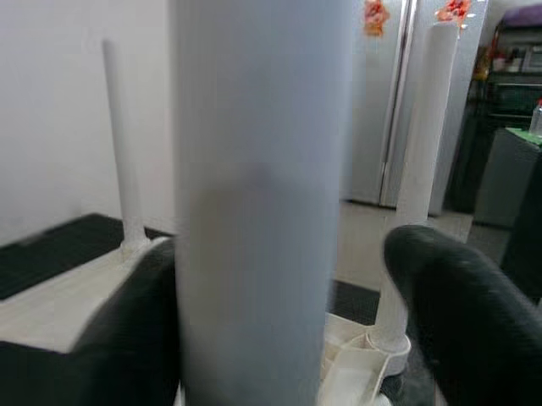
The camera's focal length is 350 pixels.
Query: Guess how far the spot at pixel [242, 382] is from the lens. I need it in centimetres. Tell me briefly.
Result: About 6.3 centimeters.
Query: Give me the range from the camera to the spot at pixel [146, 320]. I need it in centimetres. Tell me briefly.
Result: Estimated at 6.3 centimeters.
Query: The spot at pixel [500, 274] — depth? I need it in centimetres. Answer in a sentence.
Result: The depth is 6.7 centimeters.
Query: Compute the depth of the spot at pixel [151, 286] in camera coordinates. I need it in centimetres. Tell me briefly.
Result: Roughly 6.7 centimeters.
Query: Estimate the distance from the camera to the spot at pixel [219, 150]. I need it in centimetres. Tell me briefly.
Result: Around 5.8 centimeters.
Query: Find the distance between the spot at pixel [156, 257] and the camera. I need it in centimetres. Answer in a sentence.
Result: I'd say 7.4 centimeters.
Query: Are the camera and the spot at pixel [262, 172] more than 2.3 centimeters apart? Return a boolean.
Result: true
